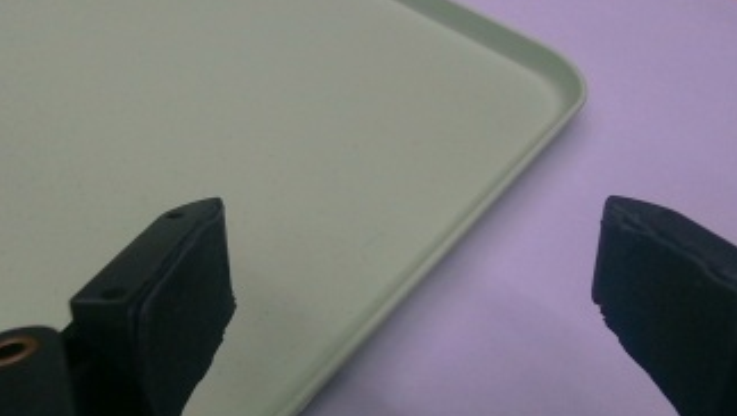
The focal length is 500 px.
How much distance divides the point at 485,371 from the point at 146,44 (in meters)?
0.199

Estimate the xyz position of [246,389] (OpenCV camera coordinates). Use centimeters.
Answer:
(-3.2, 4.8, 13.3)

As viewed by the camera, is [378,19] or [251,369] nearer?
[251,369]

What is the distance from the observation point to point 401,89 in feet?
0.739

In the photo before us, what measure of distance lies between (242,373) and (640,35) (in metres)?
0.293

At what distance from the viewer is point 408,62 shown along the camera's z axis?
0.240 m

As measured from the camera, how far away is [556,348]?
154mm

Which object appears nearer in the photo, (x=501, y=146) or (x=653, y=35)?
(x=501, y=146)

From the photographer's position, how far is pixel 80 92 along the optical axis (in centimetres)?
19.7

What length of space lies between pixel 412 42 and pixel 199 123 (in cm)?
11.9

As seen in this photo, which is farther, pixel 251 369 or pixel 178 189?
pixel 178 189

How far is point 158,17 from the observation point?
0.239m

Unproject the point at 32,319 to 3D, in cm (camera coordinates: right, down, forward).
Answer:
(-9.3, 3.1, 13.7)

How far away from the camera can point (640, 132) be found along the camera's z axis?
0.230 meters

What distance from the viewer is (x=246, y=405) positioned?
0.428 ft

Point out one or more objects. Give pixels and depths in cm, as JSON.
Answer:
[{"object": "pale green tray", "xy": [228, 92], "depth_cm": 21.0}]

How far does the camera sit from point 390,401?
0.449 ft

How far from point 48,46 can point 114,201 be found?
0.100m
